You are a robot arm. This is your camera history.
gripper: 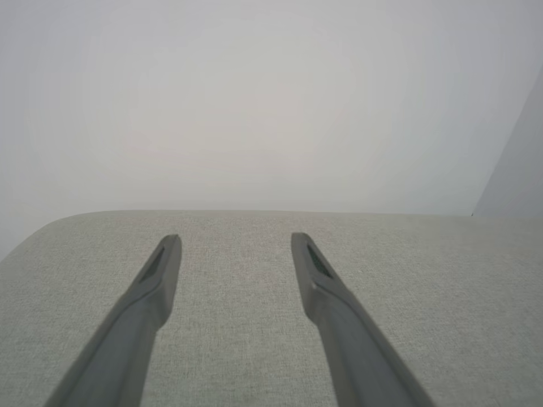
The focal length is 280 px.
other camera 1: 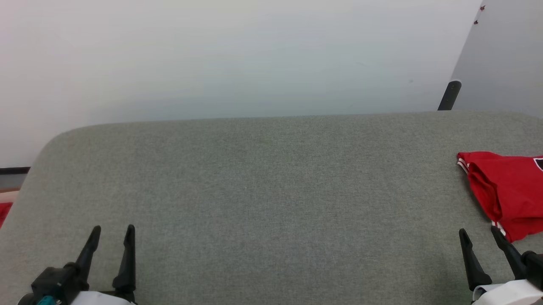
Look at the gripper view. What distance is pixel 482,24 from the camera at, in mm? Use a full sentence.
The distance between the camera and pixel 482,24 comes out to 547 millimetres.
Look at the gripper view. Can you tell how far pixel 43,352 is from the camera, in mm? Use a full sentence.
Relative to the camera, pixel 43,352 sits at a depth of 212 millimetres.
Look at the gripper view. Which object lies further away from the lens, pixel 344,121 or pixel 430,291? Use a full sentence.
Looking at pixel 344,121 and pixel 430,291, the one further back is pixel 344,121.
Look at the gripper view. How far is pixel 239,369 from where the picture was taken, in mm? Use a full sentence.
Pixel 239,369 lies at roughly 223 millimetres from the camera.
